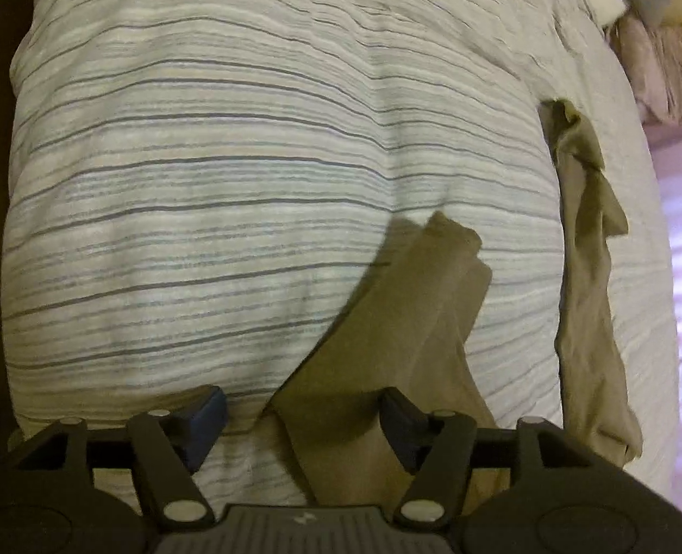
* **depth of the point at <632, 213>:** 58.1 cm.
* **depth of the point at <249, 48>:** 15.6 cm.
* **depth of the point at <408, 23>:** 24.0 cm.
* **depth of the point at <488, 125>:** 27.4 cm.
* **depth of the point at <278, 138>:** 15.9 cm.
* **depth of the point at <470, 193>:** 24.0 cm.
